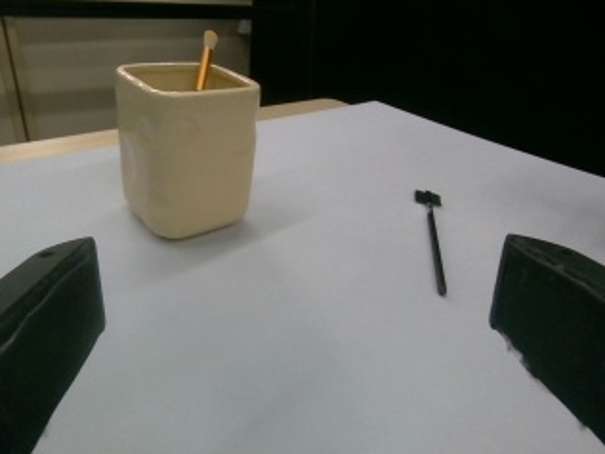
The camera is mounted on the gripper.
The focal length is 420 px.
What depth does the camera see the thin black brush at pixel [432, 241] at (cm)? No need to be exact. About 34 cm.
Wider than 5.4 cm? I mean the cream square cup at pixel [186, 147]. Yep.
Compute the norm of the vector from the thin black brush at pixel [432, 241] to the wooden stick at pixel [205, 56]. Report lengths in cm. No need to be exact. About 23 cm.
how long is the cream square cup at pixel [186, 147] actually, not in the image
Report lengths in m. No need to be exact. About 0.14 m.
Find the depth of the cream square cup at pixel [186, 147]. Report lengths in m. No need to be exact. About 0.26 m.
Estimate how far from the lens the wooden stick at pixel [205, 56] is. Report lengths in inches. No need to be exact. About 13 in.
